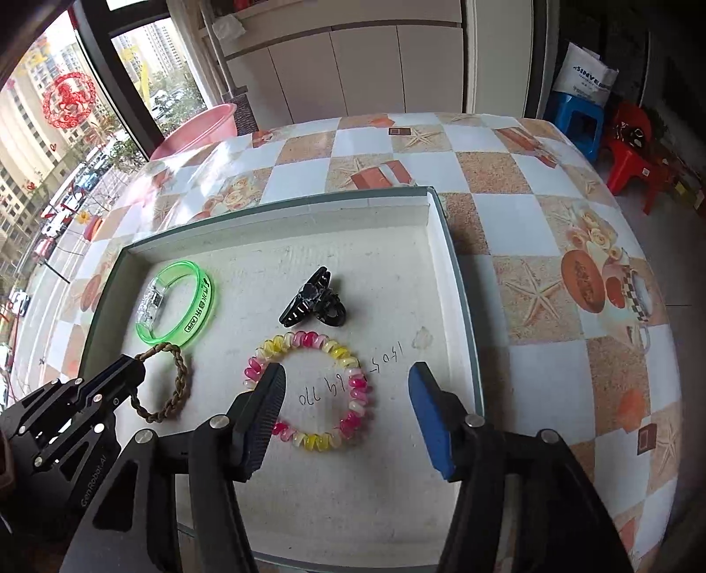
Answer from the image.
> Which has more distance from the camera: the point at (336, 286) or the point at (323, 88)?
point at (323, 88)
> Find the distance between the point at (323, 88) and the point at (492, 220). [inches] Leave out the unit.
50.0
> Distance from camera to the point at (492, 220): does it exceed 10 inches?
No
